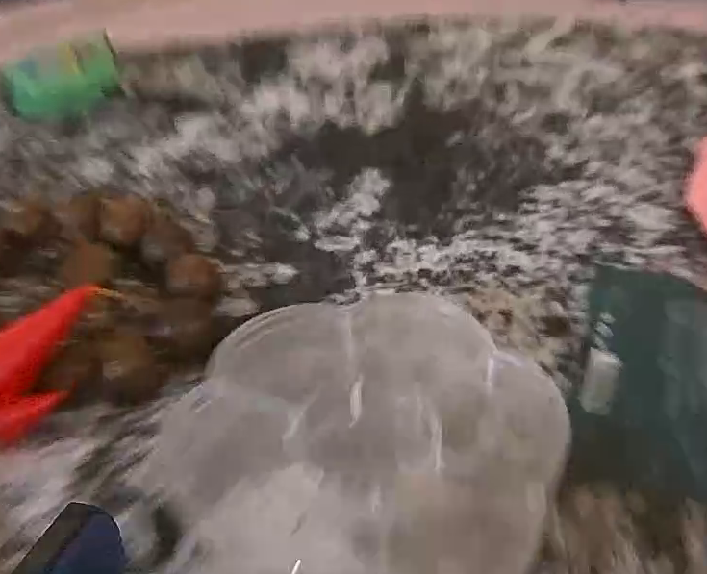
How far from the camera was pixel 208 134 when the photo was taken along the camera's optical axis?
0.946ft

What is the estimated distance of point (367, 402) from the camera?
0.594 ft

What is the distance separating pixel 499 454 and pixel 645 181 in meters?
0.145

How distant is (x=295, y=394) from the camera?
7.18 inches

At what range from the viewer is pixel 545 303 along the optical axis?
20.6cm

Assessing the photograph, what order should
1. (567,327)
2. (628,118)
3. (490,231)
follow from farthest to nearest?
(628,118) → (490,231) → (567,327)

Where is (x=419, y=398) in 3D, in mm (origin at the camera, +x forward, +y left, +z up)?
(181, -18, -30)

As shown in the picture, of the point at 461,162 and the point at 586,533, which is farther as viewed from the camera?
the point at 461,162

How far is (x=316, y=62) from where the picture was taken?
335 mm

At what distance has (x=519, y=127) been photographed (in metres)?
0.283

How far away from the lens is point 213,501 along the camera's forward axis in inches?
6.32

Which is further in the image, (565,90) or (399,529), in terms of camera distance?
(565,90)

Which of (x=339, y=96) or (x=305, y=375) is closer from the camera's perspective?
(x=305, y=375)

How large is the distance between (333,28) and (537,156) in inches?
6.43

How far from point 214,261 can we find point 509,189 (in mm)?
113

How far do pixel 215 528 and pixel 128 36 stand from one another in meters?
0.325

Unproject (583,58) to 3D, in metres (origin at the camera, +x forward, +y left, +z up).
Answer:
(0.332, -0.120, 0.123)

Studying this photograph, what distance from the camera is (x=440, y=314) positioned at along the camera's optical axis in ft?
0.671

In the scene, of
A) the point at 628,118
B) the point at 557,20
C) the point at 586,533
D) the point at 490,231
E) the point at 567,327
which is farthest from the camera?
the point at 557,20

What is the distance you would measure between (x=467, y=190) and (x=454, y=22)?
16.7cm

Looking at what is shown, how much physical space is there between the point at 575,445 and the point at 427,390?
0.043m

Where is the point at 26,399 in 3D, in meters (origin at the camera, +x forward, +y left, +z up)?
(0.172, 0.091, -0.031)

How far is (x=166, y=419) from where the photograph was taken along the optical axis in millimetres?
179
